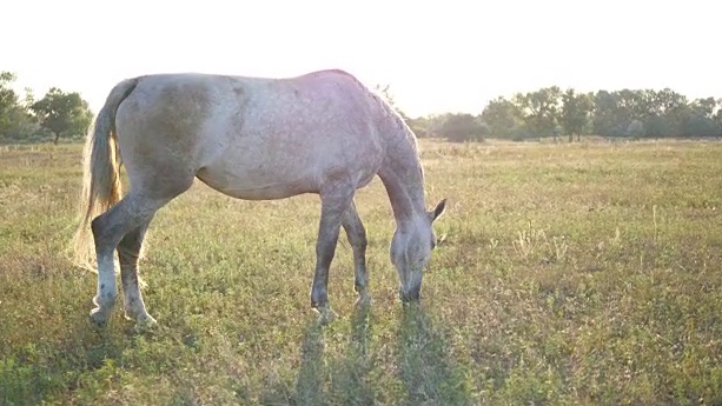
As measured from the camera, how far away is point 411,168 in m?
6.69

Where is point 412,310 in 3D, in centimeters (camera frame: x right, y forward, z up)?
(48, 592, -99)

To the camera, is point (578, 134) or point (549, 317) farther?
point (578, 134)

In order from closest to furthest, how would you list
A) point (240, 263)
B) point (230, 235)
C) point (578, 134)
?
1. point (240, 263)
2. point (230, 235)
3. point (578, 134)

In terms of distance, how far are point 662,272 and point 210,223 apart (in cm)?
690

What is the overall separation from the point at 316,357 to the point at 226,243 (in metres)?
4.25

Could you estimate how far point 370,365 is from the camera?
4.67 metres

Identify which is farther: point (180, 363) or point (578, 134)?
point (578, 134)

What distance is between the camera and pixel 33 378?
444 centimetres

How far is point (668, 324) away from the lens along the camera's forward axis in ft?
18.0

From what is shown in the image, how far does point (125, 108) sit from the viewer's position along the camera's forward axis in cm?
548

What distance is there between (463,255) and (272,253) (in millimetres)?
2435

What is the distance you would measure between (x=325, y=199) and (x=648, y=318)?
10.2 ft

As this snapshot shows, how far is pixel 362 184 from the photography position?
644cm

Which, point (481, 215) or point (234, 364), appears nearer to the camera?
point (234, 364)

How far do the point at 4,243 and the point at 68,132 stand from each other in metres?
64.7

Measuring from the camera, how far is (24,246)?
8.55 m

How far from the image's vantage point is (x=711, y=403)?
13.4ft

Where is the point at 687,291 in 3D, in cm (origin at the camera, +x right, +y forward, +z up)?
(324, 639, -88)

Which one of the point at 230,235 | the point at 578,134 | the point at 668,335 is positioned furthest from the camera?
the point at 578,134

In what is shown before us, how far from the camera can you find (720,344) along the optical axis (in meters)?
5.06

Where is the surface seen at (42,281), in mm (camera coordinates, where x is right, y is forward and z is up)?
(-3415, 6847, -847)

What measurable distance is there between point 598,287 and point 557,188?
338 inches
